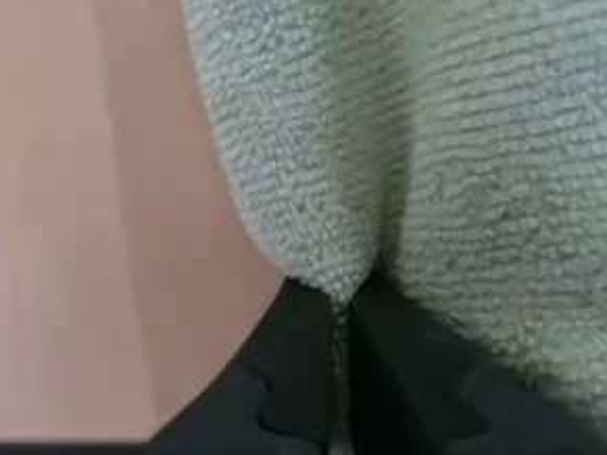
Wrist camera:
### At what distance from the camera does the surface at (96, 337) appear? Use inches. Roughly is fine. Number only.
5

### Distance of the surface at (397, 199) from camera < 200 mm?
yes

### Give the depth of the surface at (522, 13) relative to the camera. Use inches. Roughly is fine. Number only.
4

